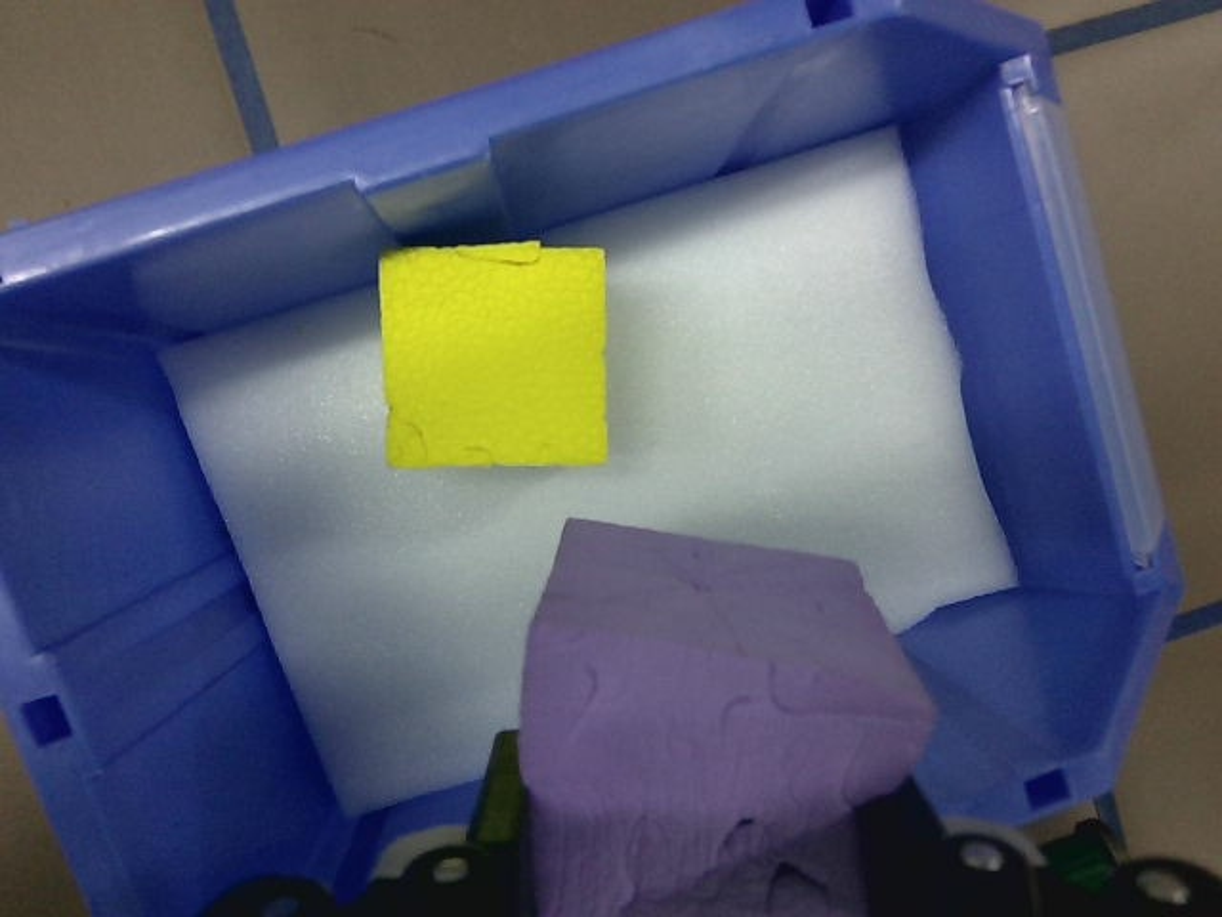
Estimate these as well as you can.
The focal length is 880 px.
Depth of the yellow block seen at [495, 354] from the viewer in centimeters? 23.8
How far should the jaws open to grab the yellow block seen at [495, 354] in centimeters? 6.0
Length of the straight line joining the yellow block seen at [495, 354] and the purple block seen at [718, 734] in centimeters? 13.9
